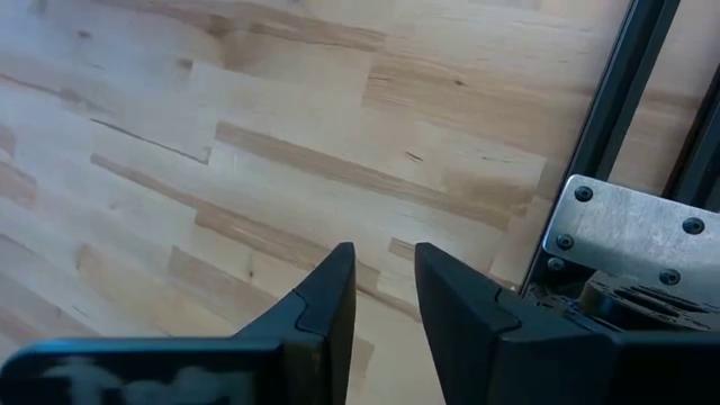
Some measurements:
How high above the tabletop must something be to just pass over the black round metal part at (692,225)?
about 2.9 cm
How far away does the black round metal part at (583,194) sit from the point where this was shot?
about 21.4 cm
